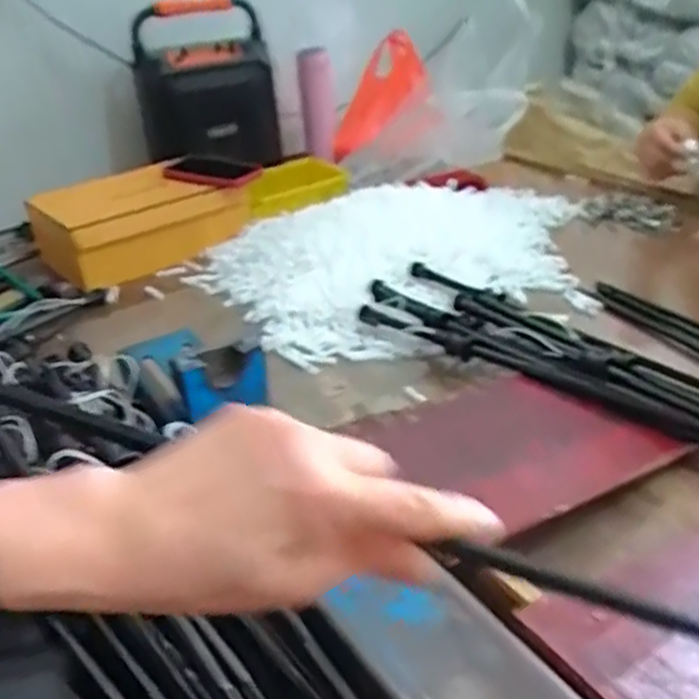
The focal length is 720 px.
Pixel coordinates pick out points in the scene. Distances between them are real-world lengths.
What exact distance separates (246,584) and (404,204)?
842mm

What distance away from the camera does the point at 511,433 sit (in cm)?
61.3

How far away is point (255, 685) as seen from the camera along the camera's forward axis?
400 millimetres

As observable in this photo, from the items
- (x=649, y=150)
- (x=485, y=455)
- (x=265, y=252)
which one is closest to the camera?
(x=485, y=455)

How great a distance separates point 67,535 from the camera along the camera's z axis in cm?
25.2

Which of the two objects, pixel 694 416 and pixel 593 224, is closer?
pixel 694 416

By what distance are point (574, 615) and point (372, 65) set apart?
3.738ft

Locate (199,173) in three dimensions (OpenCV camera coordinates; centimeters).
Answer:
(-22.7, -26.7, 109.6)

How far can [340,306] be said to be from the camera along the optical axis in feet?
2.915

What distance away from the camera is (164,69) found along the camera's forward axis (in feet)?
3.585

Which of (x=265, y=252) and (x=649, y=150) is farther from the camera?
(x=265, y=252)

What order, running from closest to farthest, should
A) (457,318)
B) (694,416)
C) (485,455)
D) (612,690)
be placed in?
(612,690) < (485,455) < (694,416) < (457,318)

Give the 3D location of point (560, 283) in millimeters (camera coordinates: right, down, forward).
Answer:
(274, -86, 940)

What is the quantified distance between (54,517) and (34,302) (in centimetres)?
74.2

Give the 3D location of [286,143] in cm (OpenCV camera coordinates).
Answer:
(-12.0, -39.1, 136.9)

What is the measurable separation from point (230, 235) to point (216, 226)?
1.28 inches

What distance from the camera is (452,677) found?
37.9 centimetres

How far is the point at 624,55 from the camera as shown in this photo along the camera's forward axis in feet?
5.327

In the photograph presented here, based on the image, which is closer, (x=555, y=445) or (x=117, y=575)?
(x=117, y=575)

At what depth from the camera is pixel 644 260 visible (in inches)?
41.24

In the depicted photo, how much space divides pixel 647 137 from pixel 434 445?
0.581 m

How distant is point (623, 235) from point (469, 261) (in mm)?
286

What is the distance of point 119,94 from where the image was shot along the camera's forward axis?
1208mm
